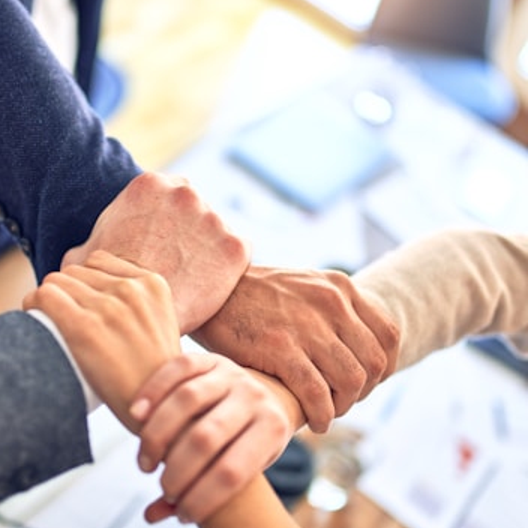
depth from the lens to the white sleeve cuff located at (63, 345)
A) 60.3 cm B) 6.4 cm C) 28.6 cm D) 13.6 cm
A) 60.3 cm
